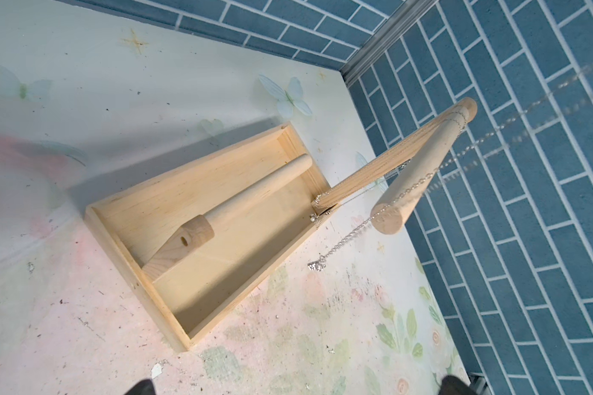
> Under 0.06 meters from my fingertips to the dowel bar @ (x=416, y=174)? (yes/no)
No.
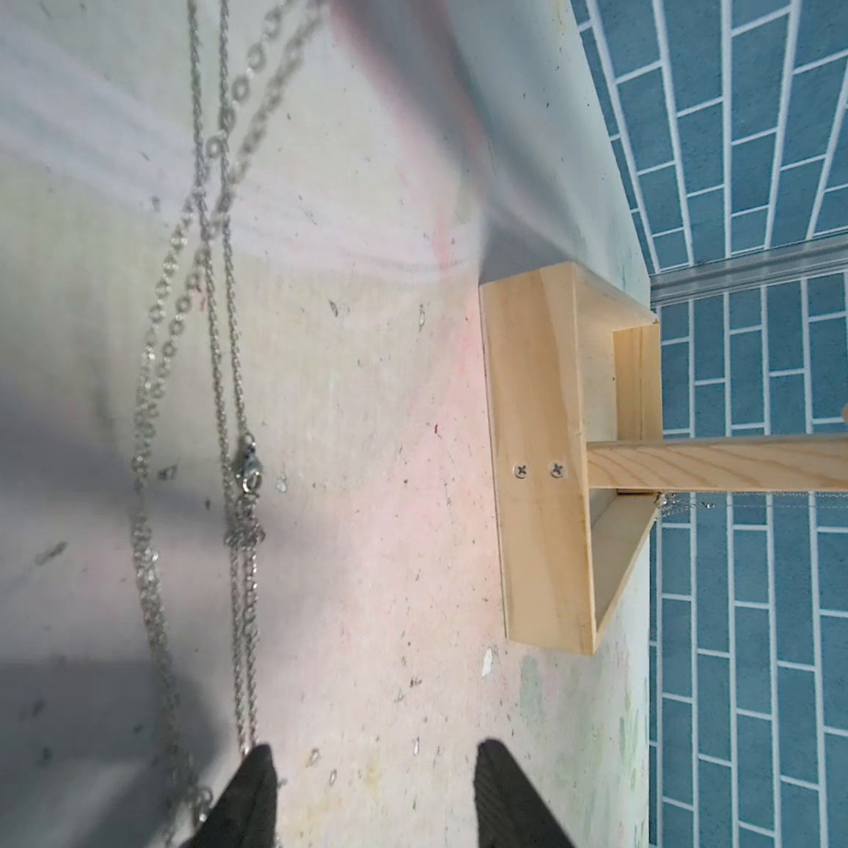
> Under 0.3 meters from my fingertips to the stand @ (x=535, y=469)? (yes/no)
Yes.
